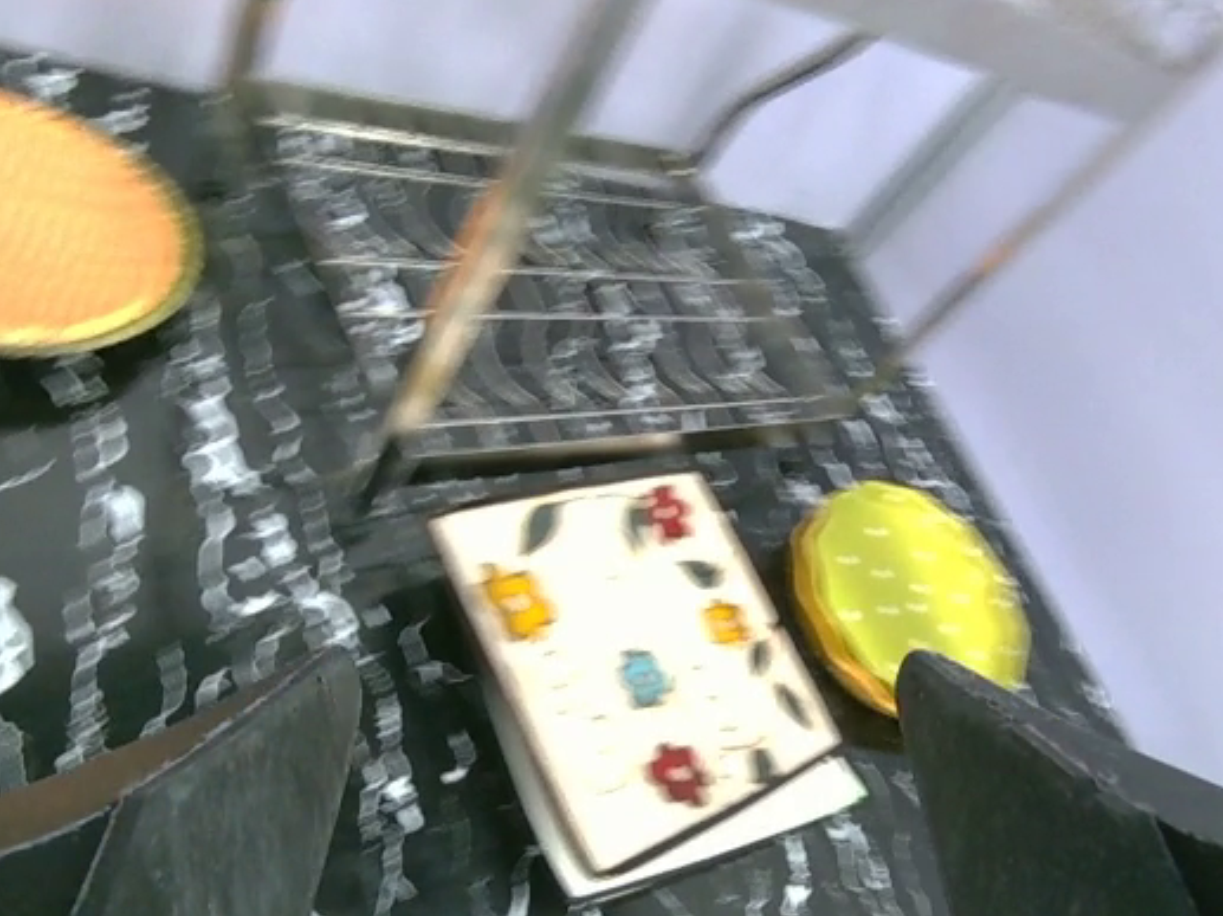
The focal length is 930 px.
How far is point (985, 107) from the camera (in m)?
0.901
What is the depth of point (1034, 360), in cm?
89.3
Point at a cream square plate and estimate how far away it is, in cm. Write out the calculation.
Location: (639, 654)
Opposite edges: (558, 493), (722, 821)
Apparent size = √((722 − 558)² + (821 − 493)²) = 367 px
True size ≈ 20.8 cm
Depth = focal length × true size ÷ apparent size = 930 × 20.8 ÷ 367 = 52.7 cm
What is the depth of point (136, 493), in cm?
46.2
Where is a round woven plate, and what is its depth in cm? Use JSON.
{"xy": [41, 240], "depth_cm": 48.1}
